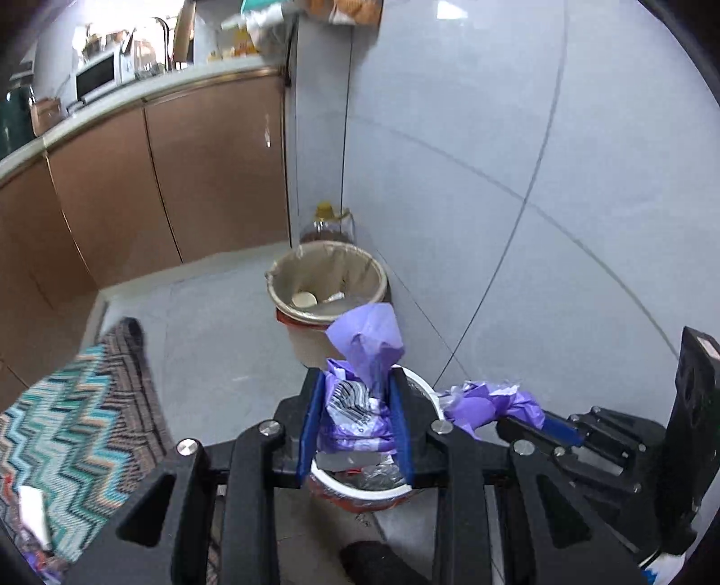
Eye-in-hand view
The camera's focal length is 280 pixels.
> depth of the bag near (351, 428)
10.6 cm
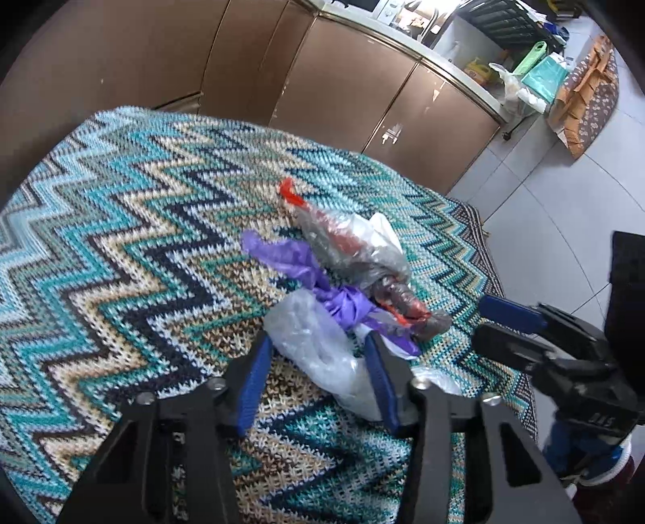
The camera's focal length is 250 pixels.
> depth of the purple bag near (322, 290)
12.9 cm
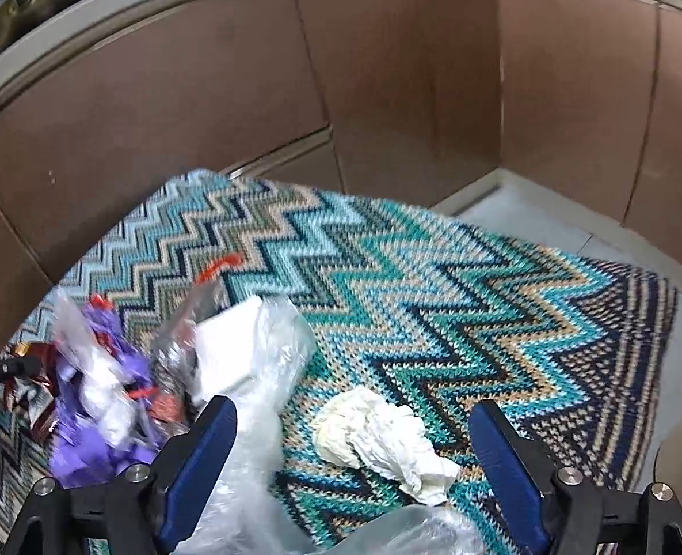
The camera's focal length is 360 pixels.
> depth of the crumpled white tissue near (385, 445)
14.5 cm
